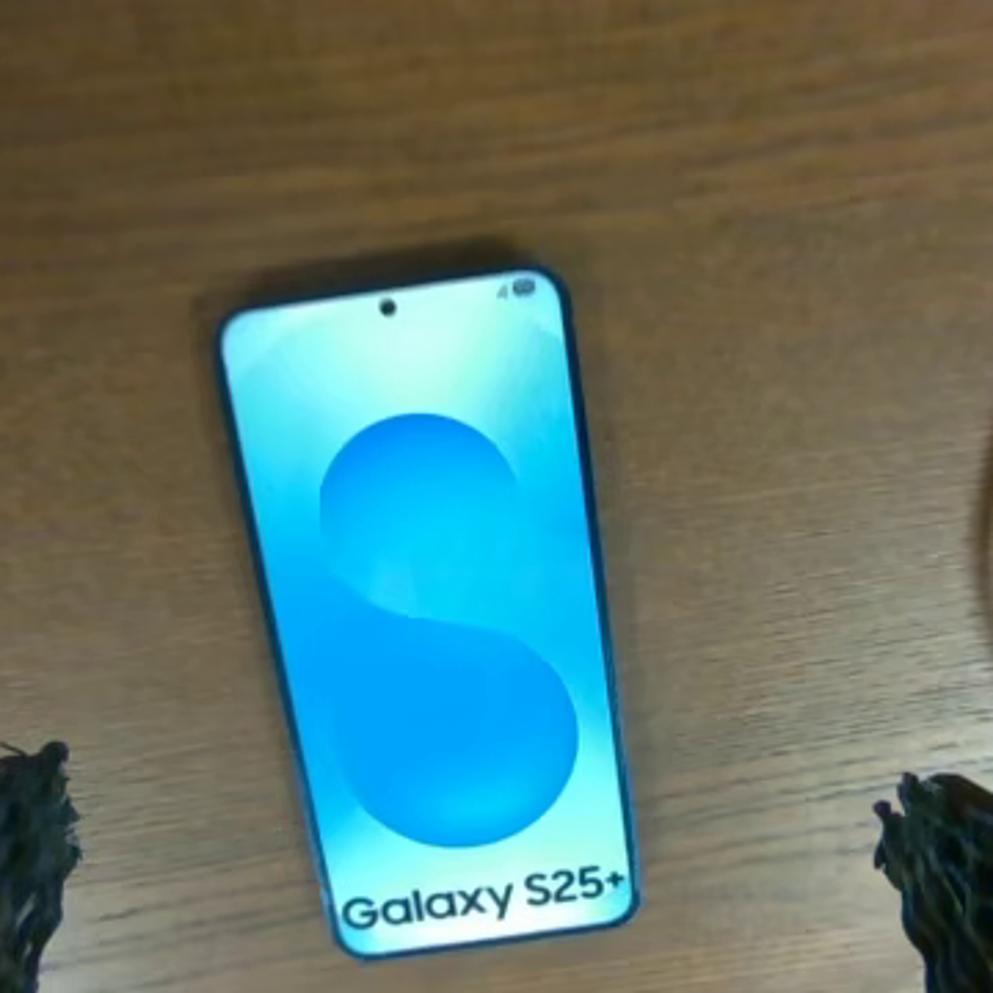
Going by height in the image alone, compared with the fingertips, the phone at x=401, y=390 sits higher.
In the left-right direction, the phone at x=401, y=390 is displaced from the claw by 2cm left.
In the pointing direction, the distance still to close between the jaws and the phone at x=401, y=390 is 11cm.
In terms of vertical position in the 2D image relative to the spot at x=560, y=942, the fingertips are further up.
